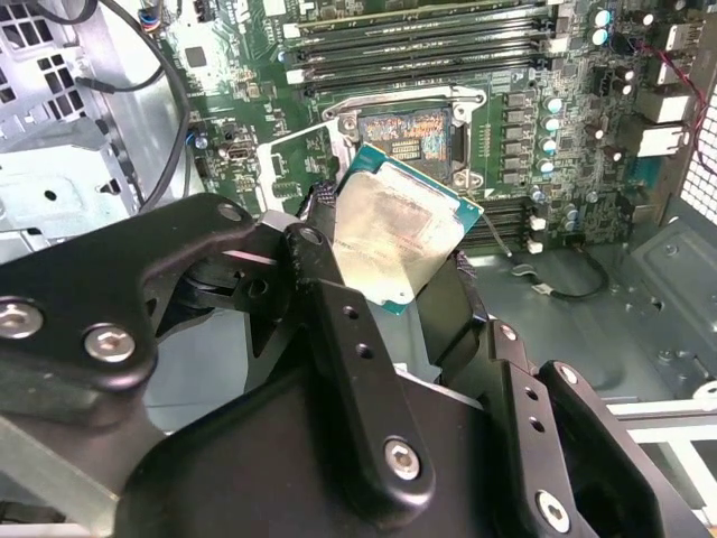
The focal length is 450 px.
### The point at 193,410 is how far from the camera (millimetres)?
247

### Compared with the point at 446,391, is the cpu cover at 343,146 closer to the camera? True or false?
false

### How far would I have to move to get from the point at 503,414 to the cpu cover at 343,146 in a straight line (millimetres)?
230

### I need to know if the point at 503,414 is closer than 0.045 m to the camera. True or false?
false

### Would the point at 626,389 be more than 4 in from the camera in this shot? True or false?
true

